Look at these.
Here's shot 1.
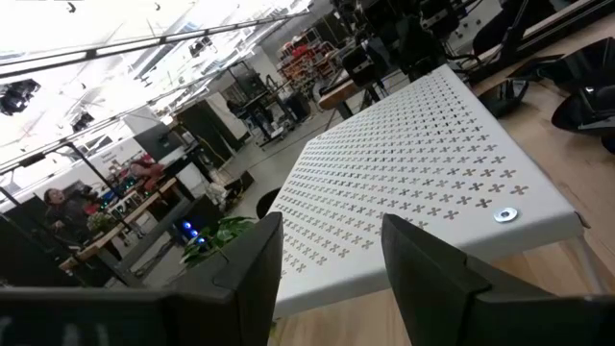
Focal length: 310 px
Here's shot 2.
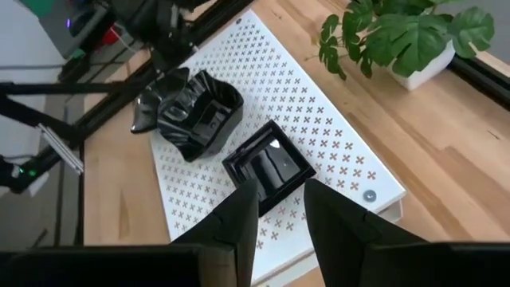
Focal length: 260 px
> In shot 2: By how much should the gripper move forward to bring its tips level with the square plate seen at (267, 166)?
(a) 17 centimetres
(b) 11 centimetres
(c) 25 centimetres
(b)
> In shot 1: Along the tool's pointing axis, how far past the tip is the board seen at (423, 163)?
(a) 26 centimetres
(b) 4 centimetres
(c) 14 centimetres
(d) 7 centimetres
(c)
